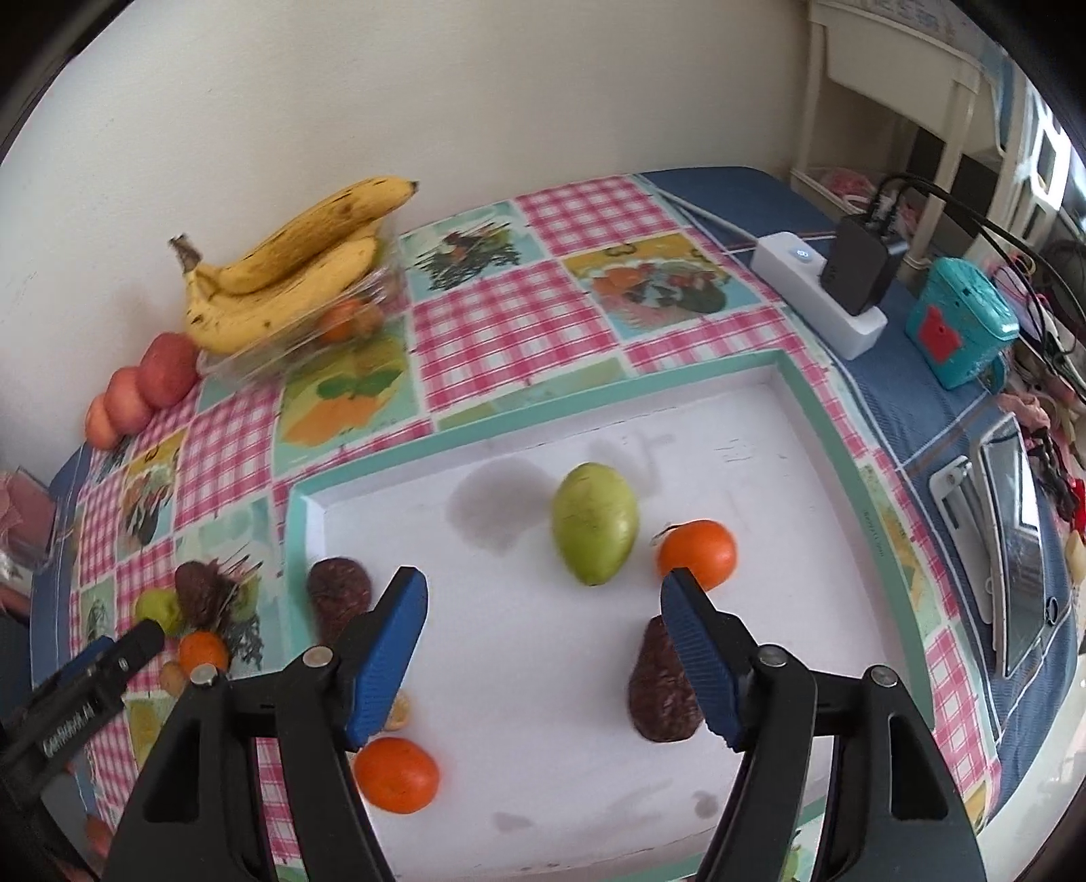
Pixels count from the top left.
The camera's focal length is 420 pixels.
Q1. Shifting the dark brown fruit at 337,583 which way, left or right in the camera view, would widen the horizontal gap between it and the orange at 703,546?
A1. Left.

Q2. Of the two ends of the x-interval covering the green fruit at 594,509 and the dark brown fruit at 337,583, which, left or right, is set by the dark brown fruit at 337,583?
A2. Left.

